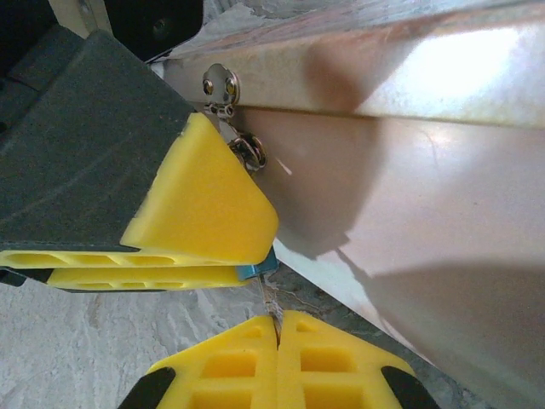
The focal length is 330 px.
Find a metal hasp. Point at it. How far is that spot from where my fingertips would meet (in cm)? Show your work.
Where the fingertips would meet: pixel (277, 330), depth ~ 9.3 cm
Metal hasp: pixel (220, 81), depth ~ 9.7 cm
Ahead = object depth - fingertip depth = 9.7 - 9.3 = 0.4 cm
Right of the fingertips ~ -1.7 cm
Down from the fingertips ~ -7.2 cm
Straight-line distance = sqrt(ahead**2 + right**2 + down**2) = sqrt(0.4**2 + (-1.7)**2 + (-7.2)**2) = 7.4 cm
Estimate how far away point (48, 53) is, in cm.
7.3
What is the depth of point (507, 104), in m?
0.047
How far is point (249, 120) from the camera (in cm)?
10.2
